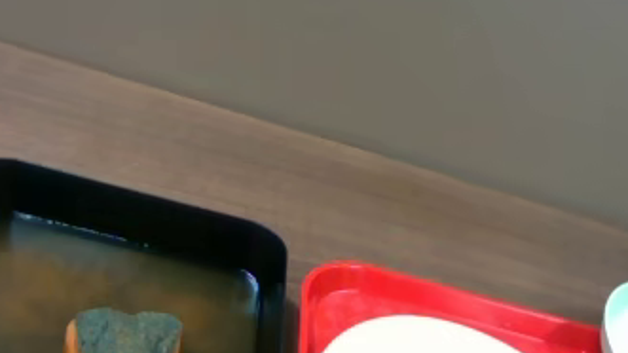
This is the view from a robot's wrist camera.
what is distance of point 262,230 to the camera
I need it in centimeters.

roughly 37.7 centimeters

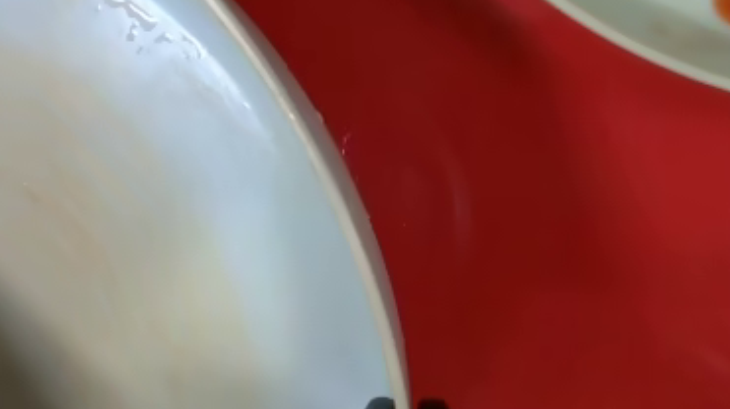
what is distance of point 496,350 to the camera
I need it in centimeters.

roughly 12.5 centimeters

